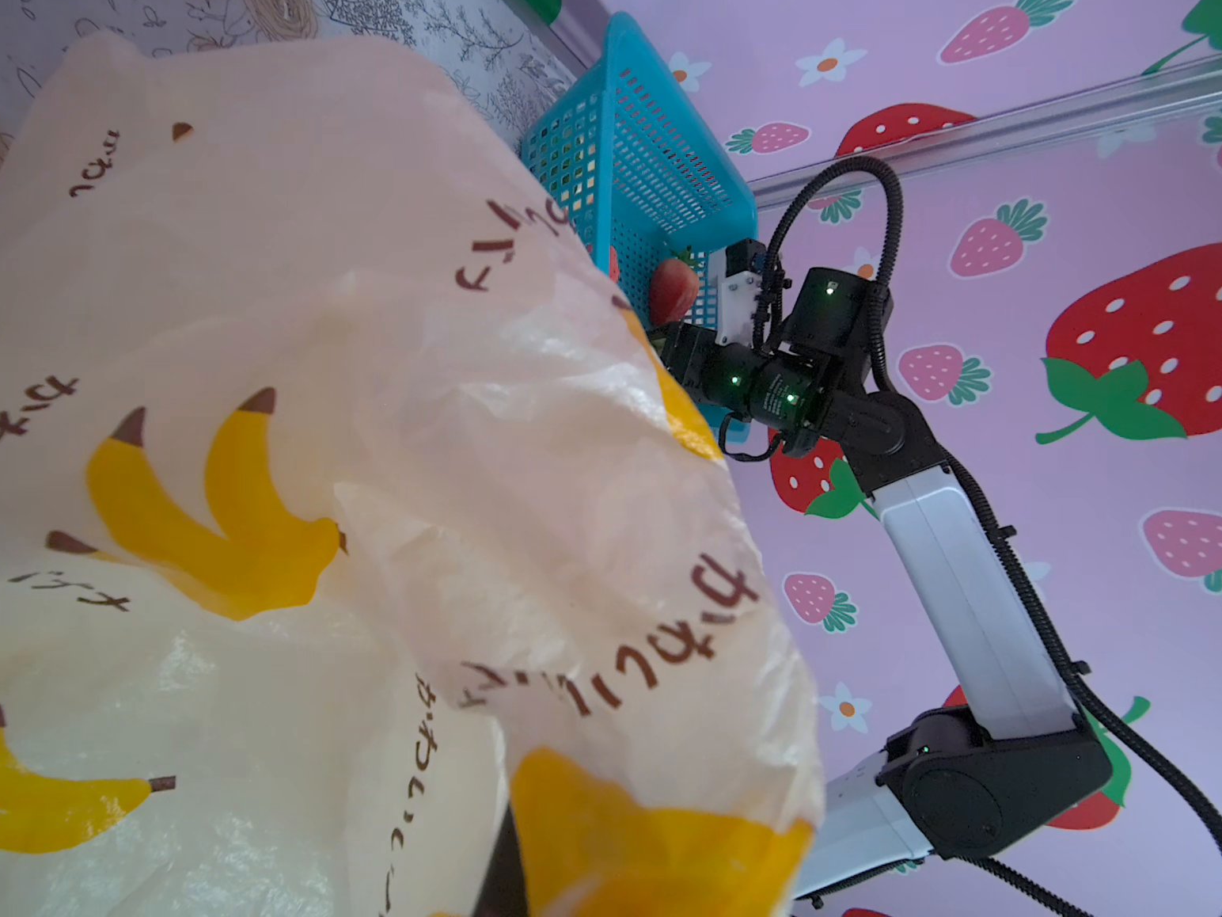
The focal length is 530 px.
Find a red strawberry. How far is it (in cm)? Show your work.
Position in the image: (1169, 337)
Endpoints: (1156, 263), (1164, 437)
Size in the image = √((1164 - 1156)² + (437 - 263)²) = 174 px
Real size ≈ 17.2 cm
Depth = focal length × real size / size in the image = 530 × 17.2 / 174 = 52.4 cm
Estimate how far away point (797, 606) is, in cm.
76.4
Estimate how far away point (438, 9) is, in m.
0.362
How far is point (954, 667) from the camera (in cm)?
38.1
